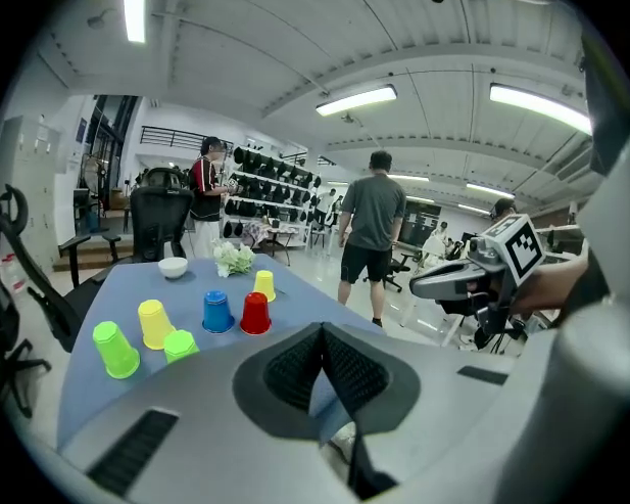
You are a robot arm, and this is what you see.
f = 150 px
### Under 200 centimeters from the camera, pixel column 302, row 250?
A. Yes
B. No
B. No

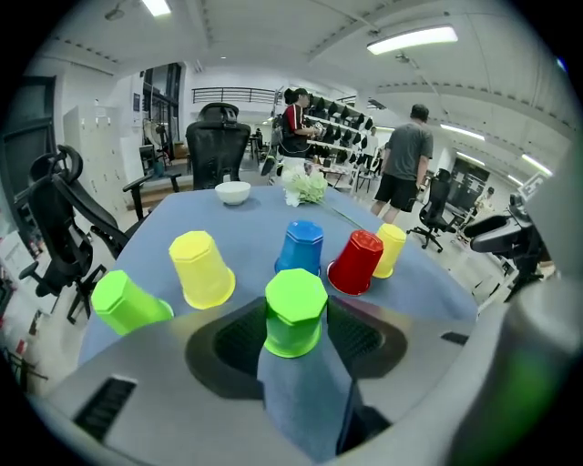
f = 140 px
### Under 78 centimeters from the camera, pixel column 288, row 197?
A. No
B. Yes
B. Yes

